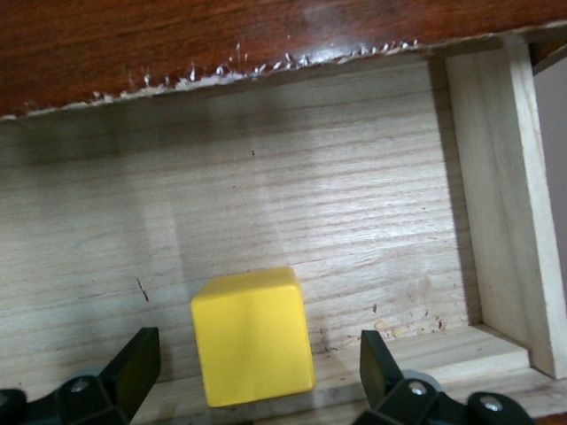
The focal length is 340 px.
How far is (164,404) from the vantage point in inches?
6.96

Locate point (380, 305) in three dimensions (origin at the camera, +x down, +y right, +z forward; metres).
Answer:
(0.055, 0.057, 0.205)

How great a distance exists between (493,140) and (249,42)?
5.20 inches

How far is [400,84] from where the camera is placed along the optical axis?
20.3cm

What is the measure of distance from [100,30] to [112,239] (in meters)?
0.121

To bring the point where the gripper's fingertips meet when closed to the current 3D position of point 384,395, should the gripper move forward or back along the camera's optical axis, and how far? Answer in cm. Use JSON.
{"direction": "back", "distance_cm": 5.0}

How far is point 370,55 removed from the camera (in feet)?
0.379

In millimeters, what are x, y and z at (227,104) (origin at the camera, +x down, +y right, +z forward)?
(-63, -34, 199)

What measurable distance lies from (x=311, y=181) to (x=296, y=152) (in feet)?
0.063

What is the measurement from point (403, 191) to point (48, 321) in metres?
0.221

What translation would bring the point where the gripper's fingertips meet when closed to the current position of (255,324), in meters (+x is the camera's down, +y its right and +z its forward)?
(-0.011, -0.003, -0.012)

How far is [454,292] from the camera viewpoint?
0.676 feet

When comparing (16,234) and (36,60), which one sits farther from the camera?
(16,234)

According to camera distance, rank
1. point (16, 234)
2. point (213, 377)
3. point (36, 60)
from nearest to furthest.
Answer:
1. point (36, 60)
2. point (213, 377)
3. point (16, 234)

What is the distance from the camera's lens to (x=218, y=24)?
11.3 centimetres

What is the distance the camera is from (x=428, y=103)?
0.204 m

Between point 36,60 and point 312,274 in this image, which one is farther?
point 312,274

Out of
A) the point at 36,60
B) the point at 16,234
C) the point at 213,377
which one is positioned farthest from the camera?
the point at 16,234

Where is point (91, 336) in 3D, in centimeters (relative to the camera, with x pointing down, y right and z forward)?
(7.1, -11.2, 19.7)

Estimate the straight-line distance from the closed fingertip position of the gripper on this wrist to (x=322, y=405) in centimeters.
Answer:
4.3

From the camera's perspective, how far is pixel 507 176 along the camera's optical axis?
0.545ft

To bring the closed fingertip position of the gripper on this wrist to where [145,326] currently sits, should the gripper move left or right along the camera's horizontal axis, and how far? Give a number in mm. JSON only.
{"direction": "left", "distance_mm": 71}

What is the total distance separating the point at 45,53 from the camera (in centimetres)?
11.0

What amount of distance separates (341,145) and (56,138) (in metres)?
0.164

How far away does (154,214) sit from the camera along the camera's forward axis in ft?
0.650

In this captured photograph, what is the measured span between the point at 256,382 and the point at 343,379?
4.8cm
